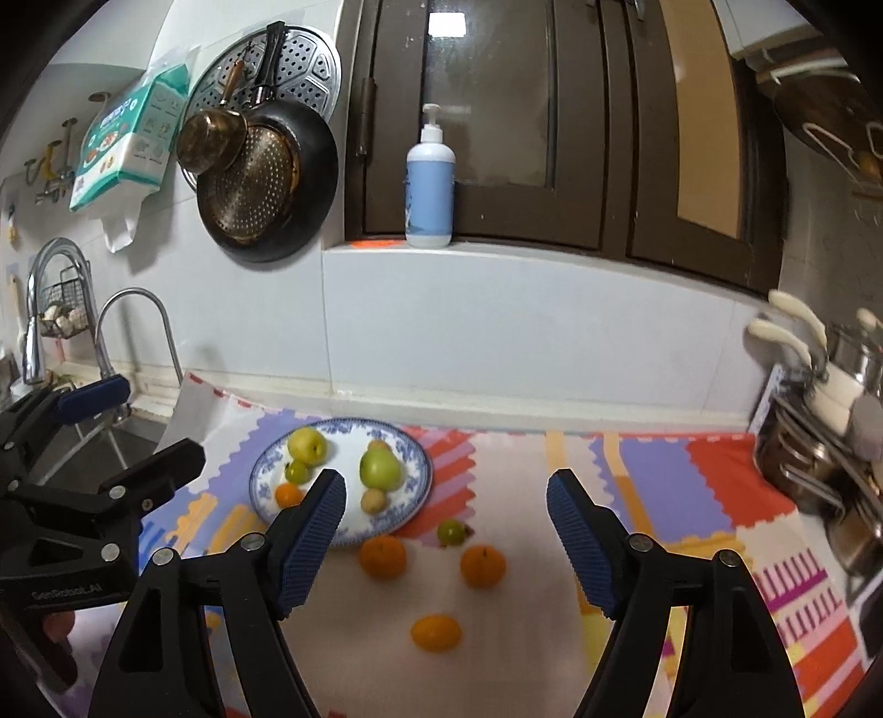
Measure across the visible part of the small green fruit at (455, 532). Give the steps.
Real span ~ 3.2 cm
Edges: (436, 532), (471, 532)
Span in pixels = 471 - 436 = 35 px
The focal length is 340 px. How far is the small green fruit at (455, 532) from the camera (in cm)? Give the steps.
Distance = focal length * real span / span in pixels = 340 * 3.2 / 35 = 31.1 cm
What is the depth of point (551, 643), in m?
0.202
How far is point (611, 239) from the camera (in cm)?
40.2
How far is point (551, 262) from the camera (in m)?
0.367
